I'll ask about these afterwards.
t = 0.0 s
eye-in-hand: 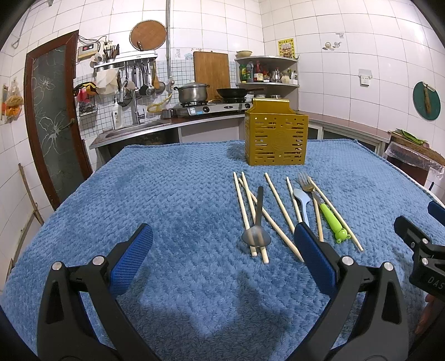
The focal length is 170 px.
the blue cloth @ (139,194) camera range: 319 mm
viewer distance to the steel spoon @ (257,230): 207 mm
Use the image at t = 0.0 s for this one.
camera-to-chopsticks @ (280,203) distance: 270 mm
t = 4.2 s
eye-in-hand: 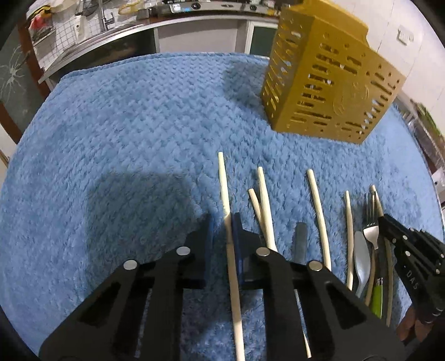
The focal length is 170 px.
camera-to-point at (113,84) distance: 212 mm
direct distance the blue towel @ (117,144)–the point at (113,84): 152 mm
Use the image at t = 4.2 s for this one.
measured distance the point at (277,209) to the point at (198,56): 299 mm
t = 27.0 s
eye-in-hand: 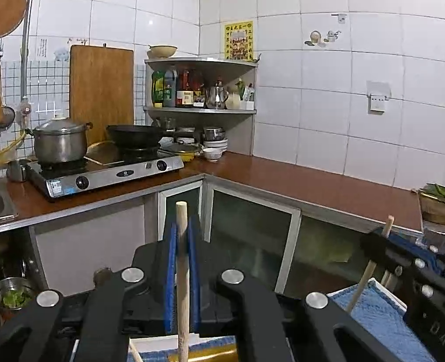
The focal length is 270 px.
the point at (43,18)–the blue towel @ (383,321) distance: 1803 mm
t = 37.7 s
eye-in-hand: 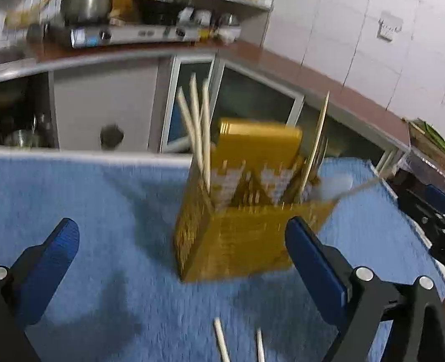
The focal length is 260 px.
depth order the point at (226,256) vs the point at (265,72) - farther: The point at (265,72)
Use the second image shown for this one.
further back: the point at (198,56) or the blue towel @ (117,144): The point at (198,56)
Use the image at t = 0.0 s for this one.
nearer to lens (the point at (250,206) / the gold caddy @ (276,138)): The point at (250,206)
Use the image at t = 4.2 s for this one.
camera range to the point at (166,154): 152 mm
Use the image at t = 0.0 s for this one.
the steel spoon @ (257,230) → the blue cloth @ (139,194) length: 243 mm
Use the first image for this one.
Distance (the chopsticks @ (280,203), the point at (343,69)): 1819 mm
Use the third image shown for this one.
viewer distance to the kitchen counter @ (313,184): 1363 mm
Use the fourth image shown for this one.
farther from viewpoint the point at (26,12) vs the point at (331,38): The point at (331,38)
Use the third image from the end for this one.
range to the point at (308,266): 67 mm
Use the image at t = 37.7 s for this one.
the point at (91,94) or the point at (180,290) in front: The point at (180,290)
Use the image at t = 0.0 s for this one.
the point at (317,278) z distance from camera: 67 mm
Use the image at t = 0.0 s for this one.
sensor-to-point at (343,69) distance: 1145 mm
